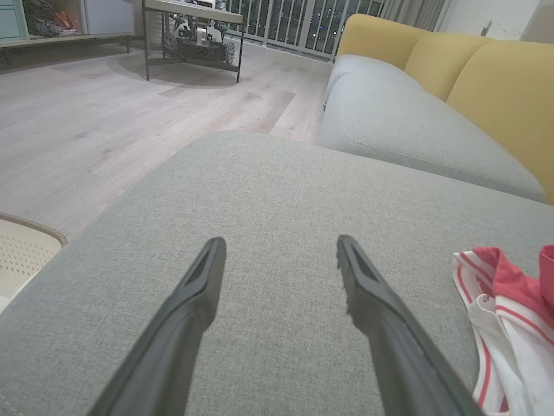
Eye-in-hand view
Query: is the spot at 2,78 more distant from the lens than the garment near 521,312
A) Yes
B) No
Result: A) Yes
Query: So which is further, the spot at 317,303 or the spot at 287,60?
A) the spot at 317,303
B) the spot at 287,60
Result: B) the spot at 287,60
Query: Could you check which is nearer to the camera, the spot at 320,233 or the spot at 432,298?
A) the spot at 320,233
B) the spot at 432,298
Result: B) the spot at 432,298
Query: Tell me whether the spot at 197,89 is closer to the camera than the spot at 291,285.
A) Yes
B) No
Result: B) No
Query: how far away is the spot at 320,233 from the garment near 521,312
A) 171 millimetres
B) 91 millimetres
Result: A) 171 millimetres
